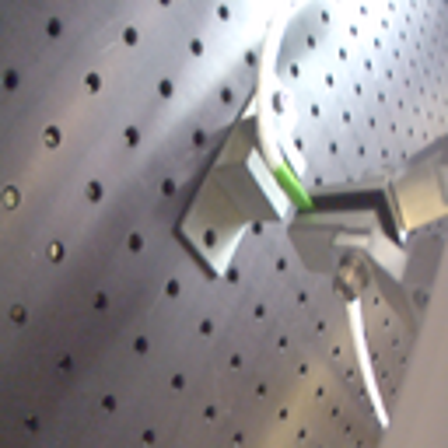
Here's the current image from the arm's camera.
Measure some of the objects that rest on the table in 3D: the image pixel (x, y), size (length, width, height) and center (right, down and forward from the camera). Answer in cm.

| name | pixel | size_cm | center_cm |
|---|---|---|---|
| silver metal bracket | [239, 190] | [5.3, 3.1, 2.9] | [0.9, -0.9, 17.3] |

